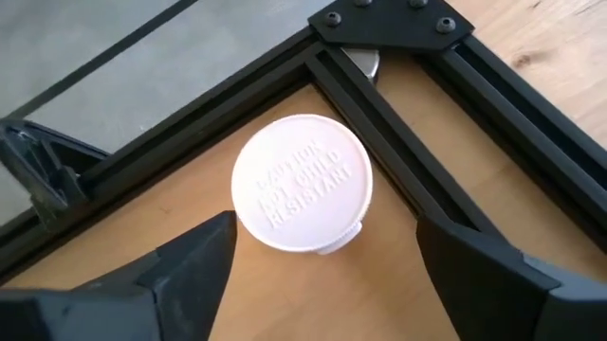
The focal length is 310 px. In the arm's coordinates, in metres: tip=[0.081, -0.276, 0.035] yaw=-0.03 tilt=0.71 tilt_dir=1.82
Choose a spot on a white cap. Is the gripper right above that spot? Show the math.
White cap: at (302, 176)
Going straight down, the gripper lands at: (330, 220)
Offset right in the image ≈ -0.005 m
Offset up in the image ≈ 0.011 m
Image right, in the arm's axes = (cos(yaw), sin(yaw)) = (cos(-0.03), sin(-0.03)) = (1.000, -0.030)
Image up, in the arm's axes = (-sin(yaw), cos(yaw)) = (0.030, 1.000)
Move = offset right × image right + offset up × image up = -0.005 × (1.000, -0.030) + 0.011 × (0.030, 1.000) = (-0.005, 0.011) m
Target = tip + move = (0.081, -0.276) + (-0.005, 0.011) = (0.076, -0.265) m
Distance to move = √((-0.005)² + 0.011²) = 0.012 m
Lined up (within 0.02 m)? 0.012 < 0.02, so yes
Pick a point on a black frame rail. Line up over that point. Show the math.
Black frame rail: at (418, 27)
Going straight down, the gripper lands at: (330, 220)
Offset right in the image ≈ 0.045 m
Offset up in the image ≈ 0.098 m
Image right, in the arm's axes = (cos(yaw), sin(yaw)) = (cos(-0.03), sin(-0.03)) = (1.000, -0.030)
Image up, in the arm's axes = (-sin(yaw), cos(yaw)) = (0.030, 1.000)
Move = offset right × image right + offset up × image up = 0.045 × (1.000, -0.030) + 0.098 × (0.030, 1.000) = (0.048, 0.097) m
Target = tip + move = (0.081, -0.276) + (0.048, 0.097) = (0.129, -0.179) m
Distance to move = √(0.048² + 0.097²) = 0.108 m
Already lined up (within 0.02 m)? 0.108 ≥ 0.02, so no
